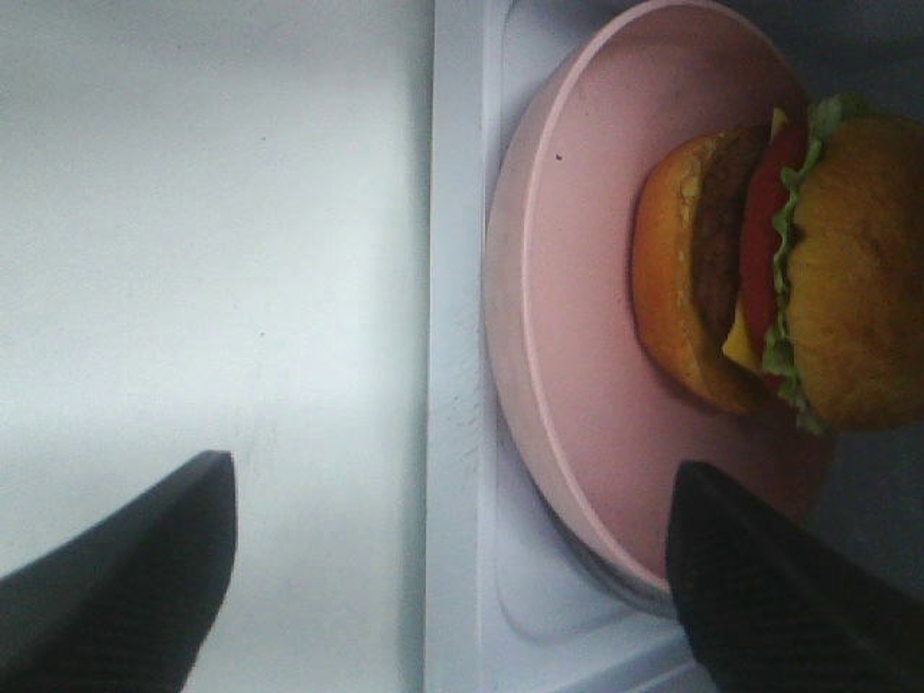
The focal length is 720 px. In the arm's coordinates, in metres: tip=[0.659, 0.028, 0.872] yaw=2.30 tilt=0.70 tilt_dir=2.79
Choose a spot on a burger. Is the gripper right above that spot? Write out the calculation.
Burger: at (780, 276)
Going straight down, the gripper lands at: (204, 402)
Error right in the image ≈ 0.144 m
Error up in the image ≈ 0.040 m
Image right, in the arm's axes = (cos(yaw), sin(yaw)) = (cos(2.30), sin(2.30)) = (-0.666, 0.746)
Image up, in the arm's axes = (-sin(yaw), cos(yaw)) = (-0.746, -0.666)
Move = error right × image right + error up × image up = 0.144 × (-0.666, 0.746) + 0.040 × (-0.746, -0.666) = (-0.126, 0.081) m
New position = tip + move = (0.659, 0.028) + (-0.126, 0.081) = (0.533, 0.109) m
Length of the move = √((-0.126)² + 0.081²) = 0.150 m
Lined up (within 0.02 m)? 0.150 ≥ 0.02, so no
